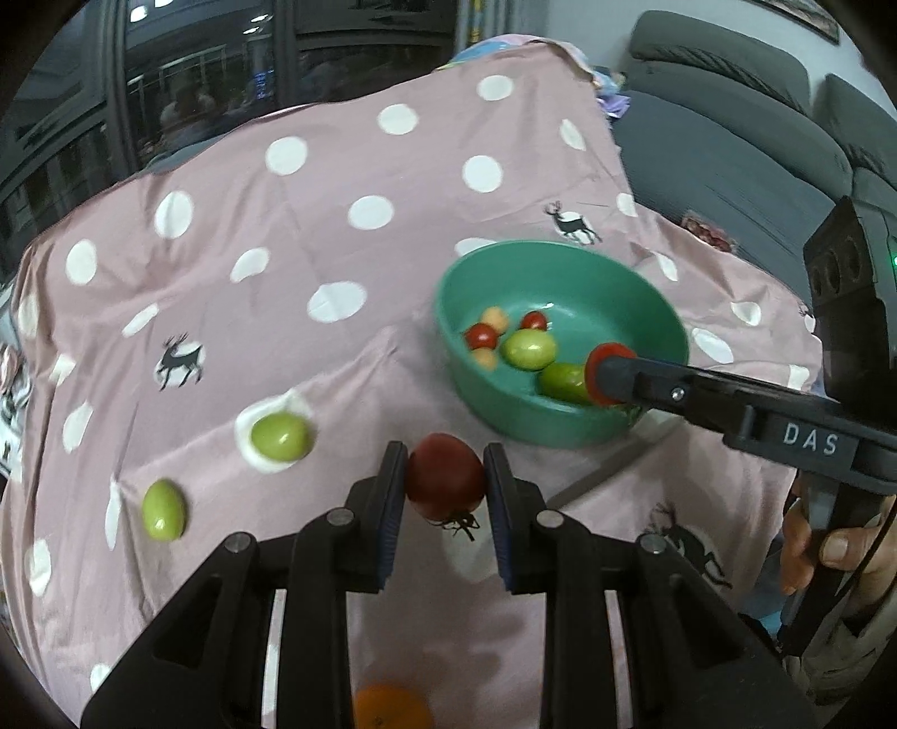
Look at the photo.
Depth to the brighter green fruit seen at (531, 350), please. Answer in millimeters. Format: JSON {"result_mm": 287}
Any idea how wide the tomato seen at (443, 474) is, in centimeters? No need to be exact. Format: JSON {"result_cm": 3}
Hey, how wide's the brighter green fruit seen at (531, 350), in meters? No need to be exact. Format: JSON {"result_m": 0.05}
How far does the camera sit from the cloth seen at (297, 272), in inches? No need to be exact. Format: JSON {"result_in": 16}
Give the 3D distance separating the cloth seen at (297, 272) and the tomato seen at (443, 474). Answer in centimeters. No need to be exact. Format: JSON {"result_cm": 39}
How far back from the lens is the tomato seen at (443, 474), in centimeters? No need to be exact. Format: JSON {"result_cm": 11}
